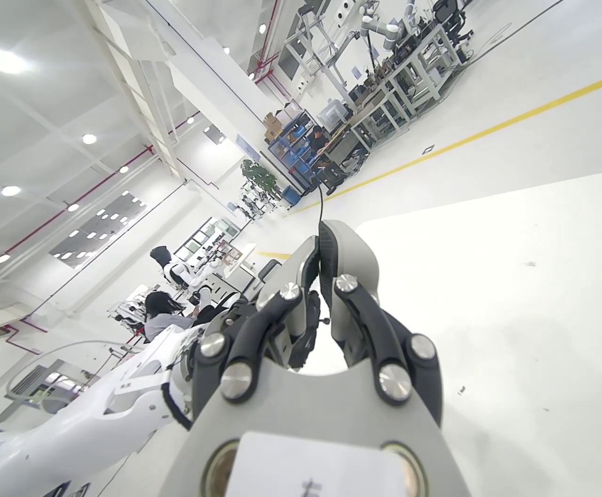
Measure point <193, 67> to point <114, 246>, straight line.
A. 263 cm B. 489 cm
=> B
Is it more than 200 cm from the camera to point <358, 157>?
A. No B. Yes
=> B
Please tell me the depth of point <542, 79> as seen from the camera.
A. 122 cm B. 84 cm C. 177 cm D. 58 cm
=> C
